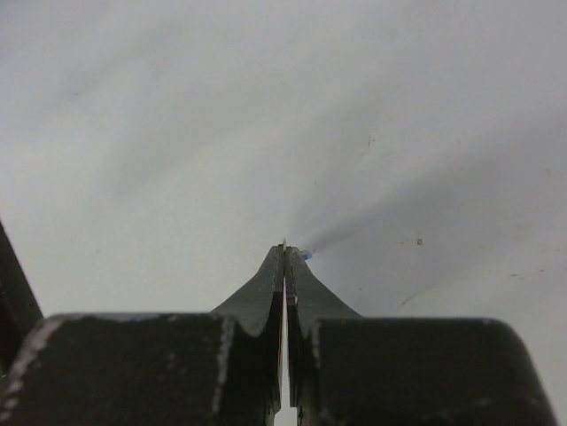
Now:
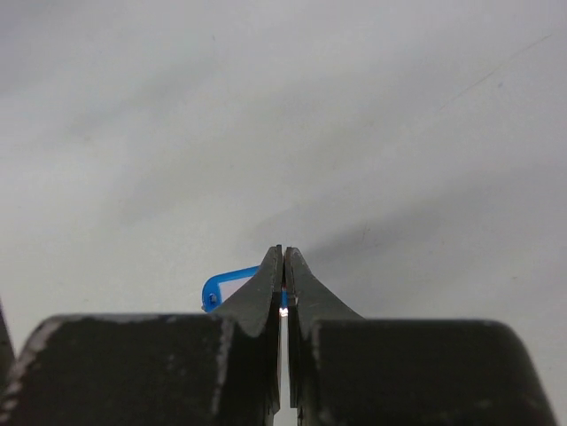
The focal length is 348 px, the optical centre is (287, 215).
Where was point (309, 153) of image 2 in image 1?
[304, 70]
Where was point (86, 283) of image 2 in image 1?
[100, 233]
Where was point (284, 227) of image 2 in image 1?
[287, 150]
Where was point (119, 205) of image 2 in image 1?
[121, 153]
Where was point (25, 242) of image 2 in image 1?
[40, 202]
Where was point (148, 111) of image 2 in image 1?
[136, 56]
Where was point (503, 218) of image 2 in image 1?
[527, 108]
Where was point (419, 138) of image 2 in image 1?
[421, 35]
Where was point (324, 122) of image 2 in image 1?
[316, 35]
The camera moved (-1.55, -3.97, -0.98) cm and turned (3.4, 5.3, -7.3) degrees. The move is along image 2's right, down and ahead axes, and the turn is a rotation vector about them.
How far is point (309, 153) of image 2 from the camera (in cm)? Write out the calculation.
In image 1: (304, 70)
Lens distortion: small
Corrected for the turn = (304, 70) rotated by (-3.4, -5.3, 7.3) degrees = (288, 95)
Shift in y = 95 - 153 = -58 px
Pixels from centre = 95 - 215 = -120 px
Depth = (focal length * move down - pixels from centre * move ahead) / shift = (348 * (-3.97) - (-120) * (-0.98)) / (-58) = (-1381.56 - 117.6) / (-58) = -1499.16 / (-58) = 25.8 cm
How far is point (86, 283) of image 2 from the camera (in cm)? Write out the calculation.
In image 1: (100, 233)
Lens distortion: small
Corrected for the turn = (100, 233) rotated by (-3.4, -5.3, 7.3) degrees = (53, 228)
Shift in y = 228 - 283 = -55 px
Pixels from centre = 228 - 215 = 13 px
Depth = (focal length * move down - pixels from centre * move ahead) / shift = (348 * (-3.97) - 13 * (-0.98)) / (-55) = (-1381.56 - (-12.74)) / (-55) = -1368.82 / (-55) = 24.9 cm
